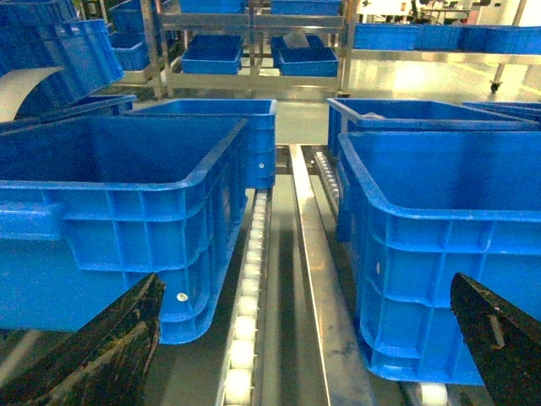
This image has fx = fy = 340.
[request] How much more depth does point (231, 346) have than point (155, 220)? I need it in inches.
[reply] 3.0 inches
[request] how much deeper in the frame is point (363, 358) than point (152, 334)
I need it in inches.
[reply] 8.3 inches
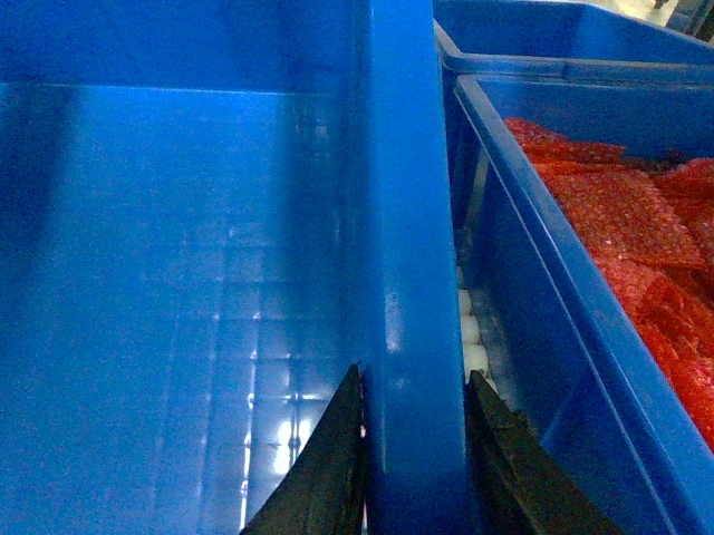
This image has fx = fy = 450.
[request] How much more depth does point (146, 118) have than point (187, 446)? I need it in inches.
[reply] 2.0 inches
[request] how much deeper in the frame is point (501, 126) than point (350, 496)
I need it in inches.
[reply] 11.3 inches
